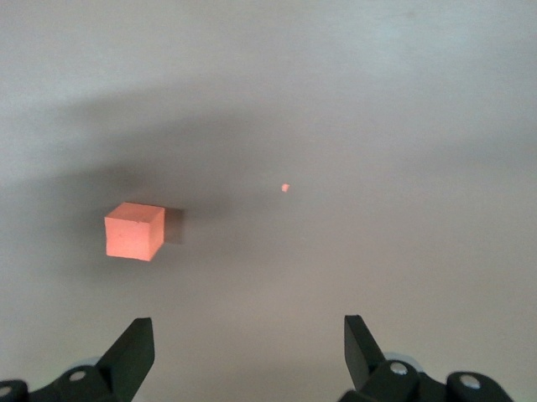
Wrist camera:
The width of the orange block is 8 centimeters.
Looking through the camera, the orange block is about 43 centimeters away.
